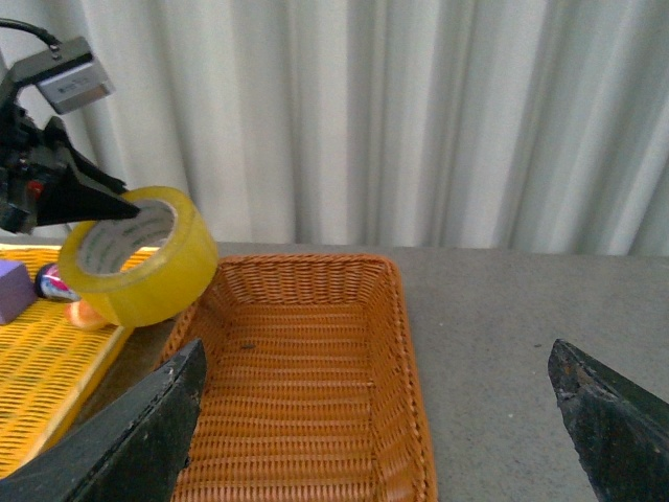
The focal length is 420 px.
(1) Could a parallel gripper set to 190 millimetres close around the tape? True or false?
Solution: true
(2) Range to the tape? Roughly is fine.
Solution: 300 millimetres
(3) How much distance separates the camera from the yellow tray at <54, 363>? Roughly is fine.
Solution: 469 millimetres
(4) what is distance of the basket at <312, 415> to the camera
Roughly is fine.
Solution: 401 millimetres
